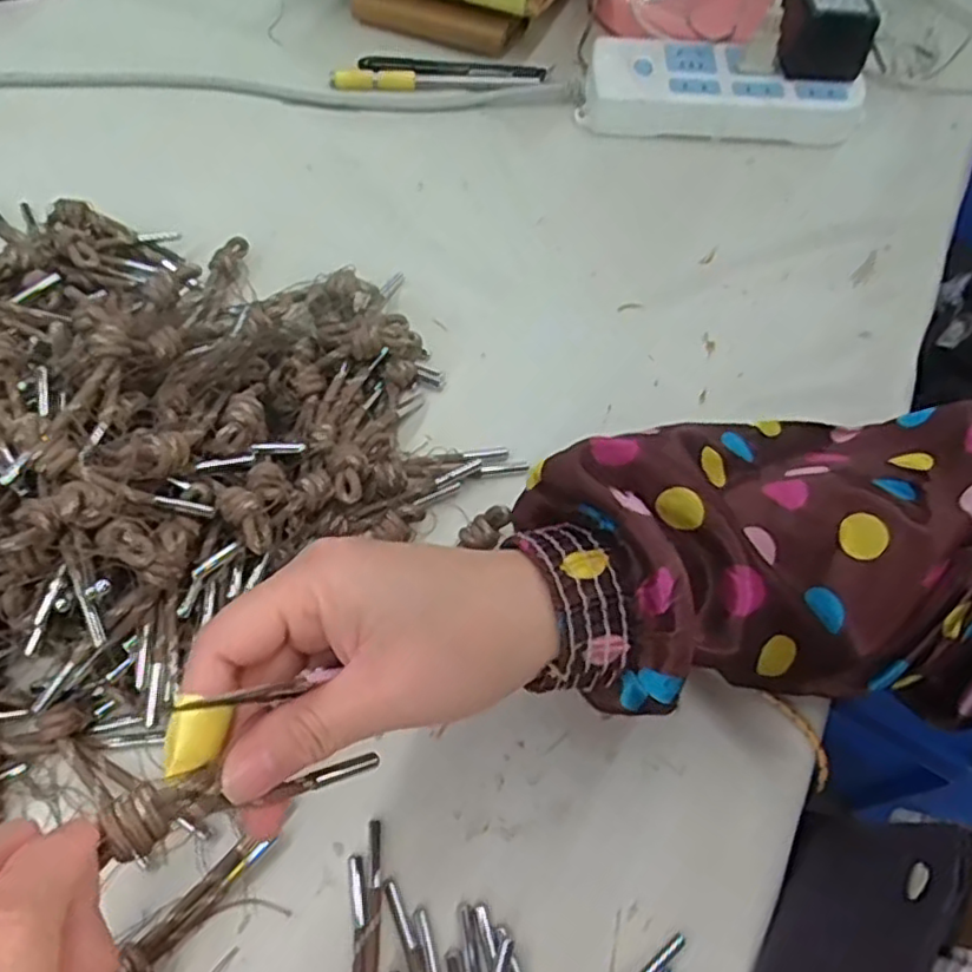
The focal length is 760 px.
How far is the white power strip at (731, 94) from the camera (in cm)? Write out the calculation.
Edge pixels: (585, 83), (865, 98)
True size ≈ 19.8 cm
Size in pixels = √((865 − 585)² + (98 − 83)²) = 280 px
Distance from the camera = focal length × true size ÷ size in pixels = 760 × 19.8 ÷ 280 = 53.7 cm
